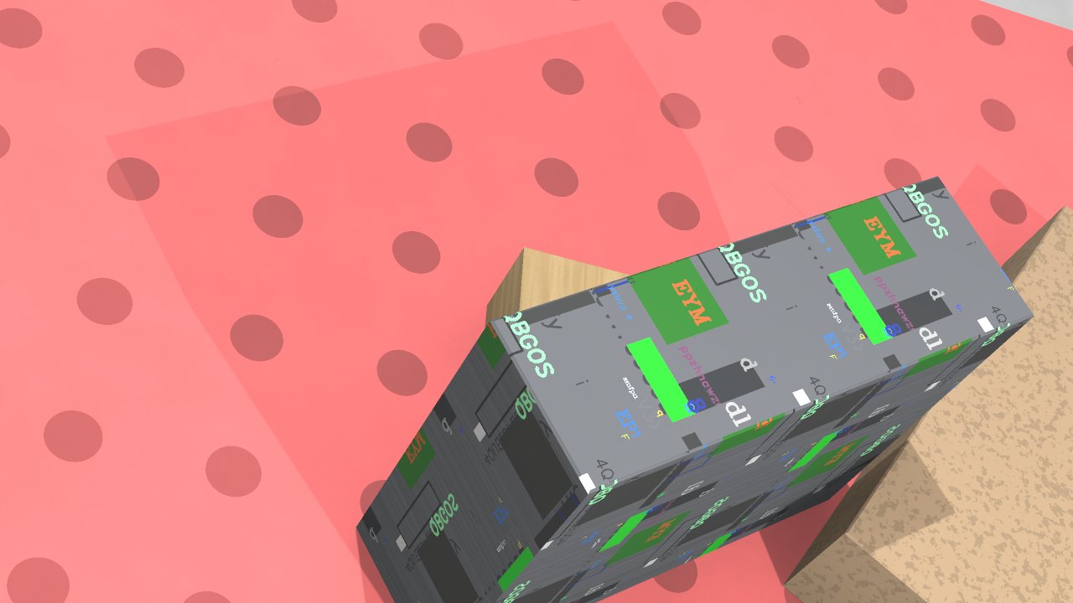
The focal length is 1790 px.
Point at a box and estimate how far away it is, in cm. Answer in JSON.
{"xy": [687, 404], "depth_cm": 52.6}
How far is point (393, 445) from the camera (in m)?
0.654
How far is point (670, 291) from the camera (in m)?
0.546
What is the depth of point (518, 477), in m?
0.527
